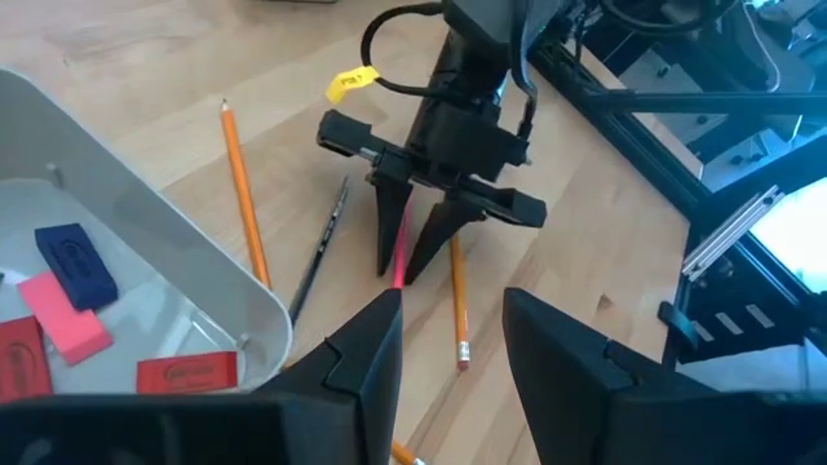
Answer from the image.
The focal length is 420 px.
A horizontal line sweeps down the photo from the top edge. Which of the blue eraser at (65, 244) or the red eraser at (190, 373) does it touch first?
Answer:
the blue eraser
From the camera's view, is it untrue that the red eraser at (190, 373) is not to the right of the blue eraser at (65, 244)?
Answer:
yes
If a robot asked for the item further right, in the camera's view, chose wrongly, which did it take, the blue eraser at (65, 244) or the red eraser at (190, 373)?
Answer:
the blue eraser
